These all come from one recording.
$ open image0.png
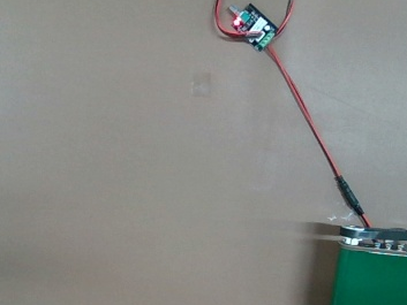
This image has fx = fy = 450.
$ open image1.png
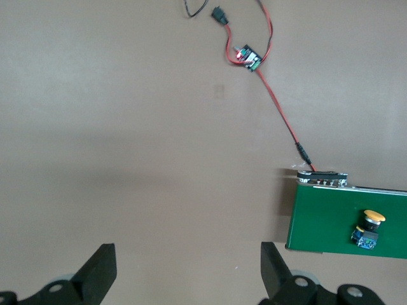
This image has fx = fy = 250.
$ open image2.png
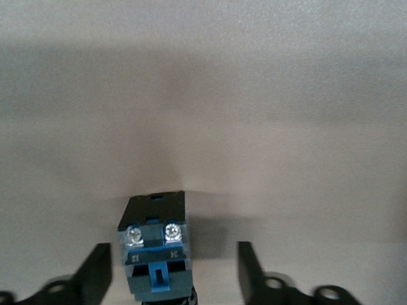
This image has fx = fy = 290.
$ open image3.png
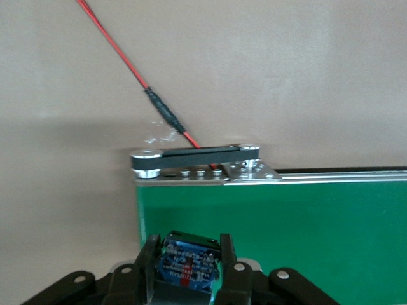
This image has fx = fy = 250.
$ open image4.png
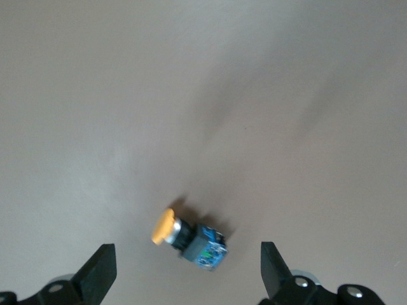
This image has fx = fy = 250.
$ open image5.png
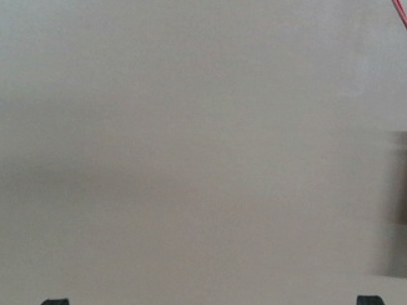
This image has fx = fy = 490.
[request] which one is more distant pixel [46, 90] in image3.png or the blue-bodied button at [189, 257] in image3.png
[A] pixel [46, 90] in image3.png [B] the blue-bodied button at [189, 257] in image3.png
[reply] [A] pixel [46, 90] in image3.png
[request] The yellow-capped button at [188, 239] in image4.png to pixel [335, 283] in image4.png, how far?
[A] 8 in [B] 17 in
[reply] [A] 8 in
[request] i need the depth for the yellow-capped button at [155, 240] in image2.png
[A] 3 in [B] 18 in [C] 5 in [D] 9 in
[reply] [C] 5 in
